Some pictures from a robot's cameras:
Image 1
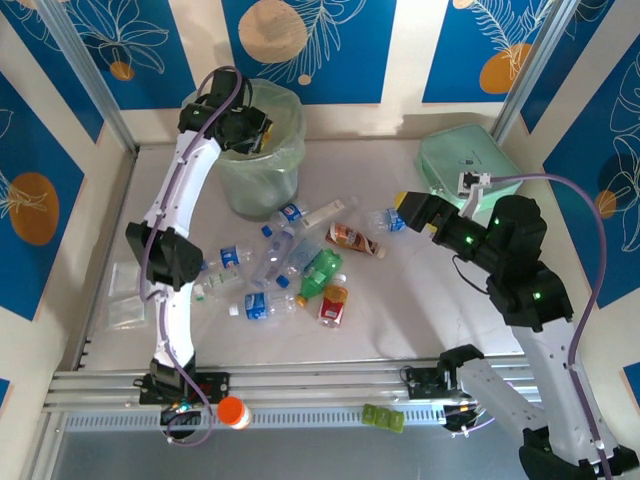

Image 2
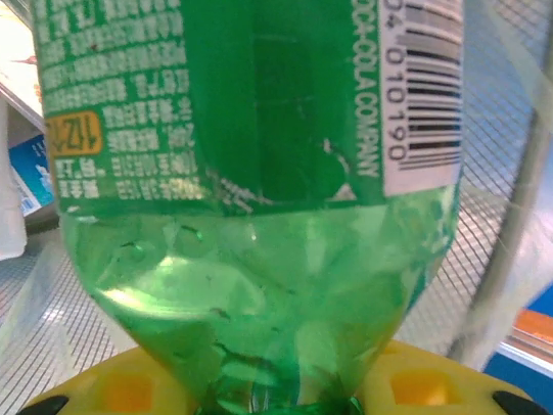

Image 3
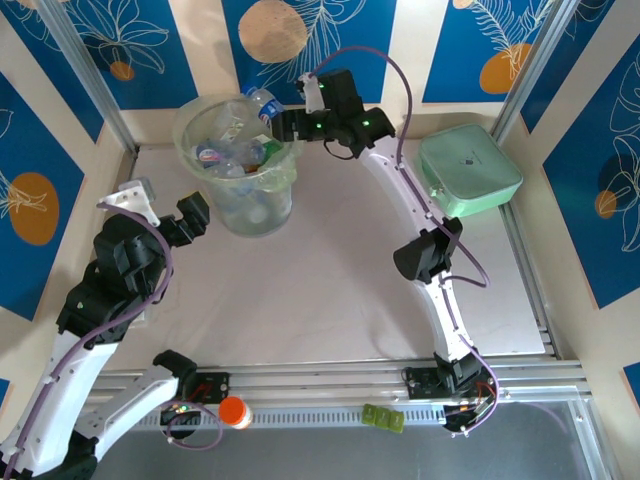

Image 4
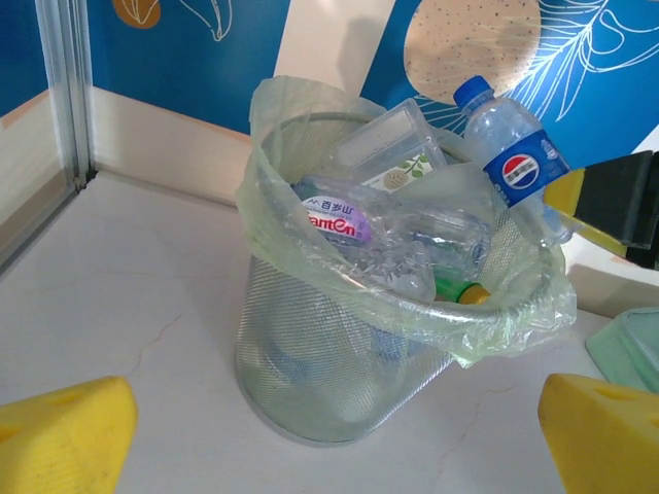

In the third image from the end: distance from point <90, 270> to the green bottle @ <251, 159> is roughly 31 mm
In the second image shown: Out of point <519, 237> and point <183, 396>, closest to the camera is point <183, 396>.
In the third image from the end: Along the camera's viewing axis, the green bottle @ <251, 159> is 51 mm out.
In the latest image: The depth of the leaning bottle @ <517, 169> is 324 mm.
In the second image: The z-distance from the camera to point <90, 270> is 60 mm.
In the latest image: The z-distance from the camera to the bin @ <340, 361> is 316 mm.
